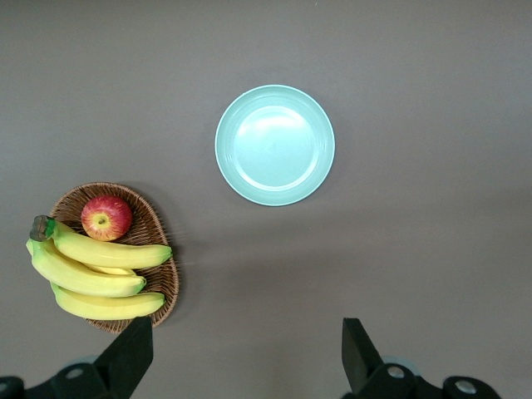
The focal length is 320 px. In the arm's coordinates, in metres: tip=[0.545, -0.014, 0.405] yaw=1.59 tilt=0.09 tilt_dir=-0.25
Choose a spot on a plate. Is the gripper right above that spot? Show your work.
Plate: pixel (274, 143)
Going straight down, the gripper lands at: (268, 199)
Offset right in the picture ≈ 0.013 m
Offset up in the picture ≈ 0.094 m
Picture right, in the arm's axes = (cos(yaw), sin(yaw)) = (cos(1.59), sin(1.59)) = (-0.019, 1.000)
Picture up, in the arm's axes = (-sin(yaw), cos(yaw)) = (-1.000, -0.019)
Move = offset right × picture right + offset up × picture up = 0.013 × (-0.019, 1.000) + 0.094 × (-1.000, -0.019) = (-0.094, 0.011) m
Goal = tip + move = (0.545, -0.014) + (-0.094, 0.011) = (0.451, -0.003) m
Length of the move = √((-0.094)² + 0.011²) = 0.095 m
Lined up (within 0.02 m)? 0.095 ≥ 0.02, so no
